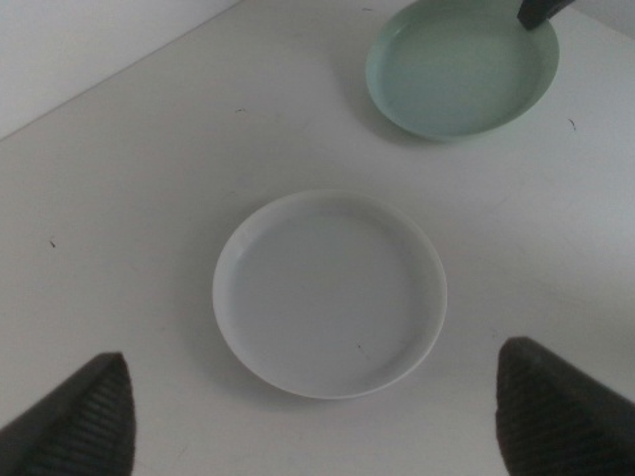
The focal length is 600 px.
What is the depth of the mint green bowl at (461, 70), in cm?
62.2
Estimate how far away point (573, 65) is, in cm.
68.0
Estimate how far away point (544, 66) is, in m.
0.616
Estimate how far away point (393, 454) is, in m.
0.440
